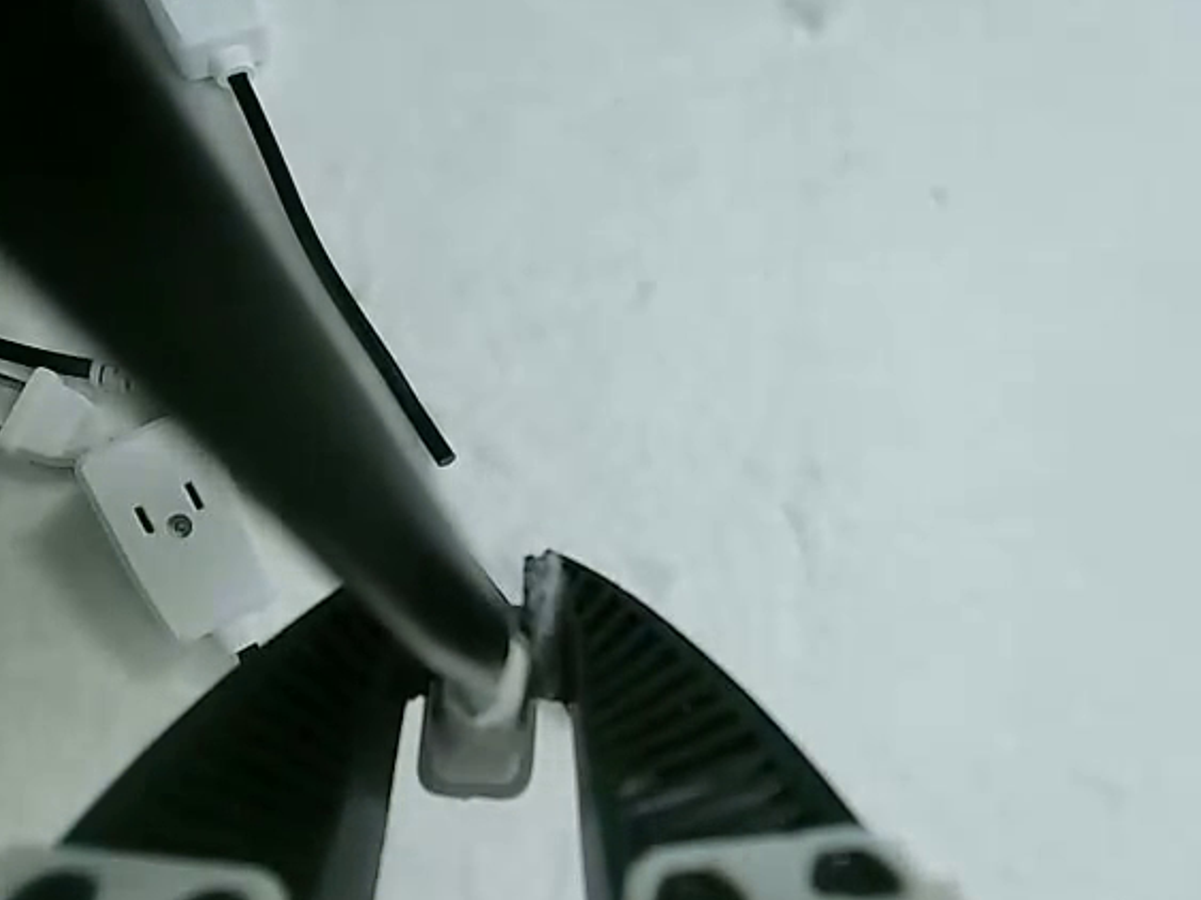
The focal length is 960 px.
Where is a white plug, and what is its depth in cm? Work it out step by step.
Position in the image: (167, 504)
Endpoints: (131, 435), (232, 625)
Span in the image = √((232 − 131)² + (625 − 435)²) = 215 px
True span ≈ 4.9 cm
Distance from the camera = focal length × true span / span in the image = 960 × 4.9 / 215 = 21.9 cm
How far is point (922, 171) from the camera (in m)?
0.315
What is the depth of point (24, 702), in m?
0.226
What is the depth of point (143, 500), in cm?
21.9
